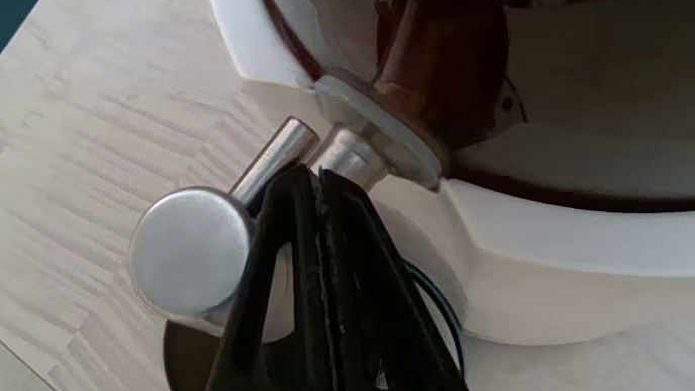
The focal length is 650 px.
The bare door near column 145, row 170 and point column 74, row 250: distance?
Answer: The camera can't see the bare door from here.
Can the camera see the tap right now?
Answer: Yes.
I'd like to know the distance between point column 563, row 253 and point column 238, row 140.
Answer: About 30.1 cm apart.
